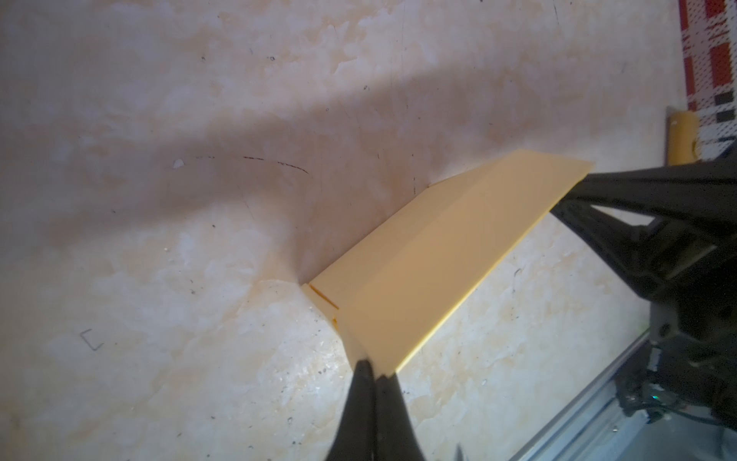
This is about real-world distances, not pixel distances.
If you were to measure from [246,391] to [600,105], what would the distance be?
53.2cm

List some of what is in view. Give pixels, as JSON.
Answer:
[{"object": "yellow panel", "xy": [438, 247]}]

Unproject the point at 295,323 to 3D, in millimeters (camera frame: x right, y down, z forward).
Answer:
(-63, 72, 211)

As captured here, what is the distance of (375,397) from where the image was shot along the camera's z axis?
0.07 m

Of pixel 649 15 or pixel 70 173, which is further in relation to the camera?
pixel 649 15

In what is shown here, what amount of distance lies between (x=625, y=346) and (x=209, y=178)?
60.0 centimetres

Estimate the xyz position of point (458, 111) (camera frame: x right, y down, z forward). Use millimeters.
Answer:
(87, -112, 270)

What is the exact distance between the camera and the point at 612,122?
382 millimetres

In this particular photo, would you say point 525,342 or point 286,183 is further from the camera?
point 525,342

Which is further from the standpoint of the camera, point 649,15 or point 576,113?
point 649,15

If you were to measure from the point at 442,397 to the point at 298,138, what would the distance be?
0.895ft

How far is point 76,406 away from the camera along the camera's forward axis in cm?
16.0

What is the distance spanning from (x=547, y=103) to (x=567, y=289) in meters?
0.23

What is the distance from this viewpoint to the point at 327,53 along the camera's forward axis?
0.22 metres

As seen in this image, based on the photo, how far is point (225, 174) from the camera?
18.9 centimetres

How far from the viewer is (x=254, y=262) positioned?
0.20m

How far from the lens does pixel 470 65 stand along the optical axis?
0.28 meters

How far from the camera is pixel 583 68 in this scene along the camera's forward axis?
13.82 inches
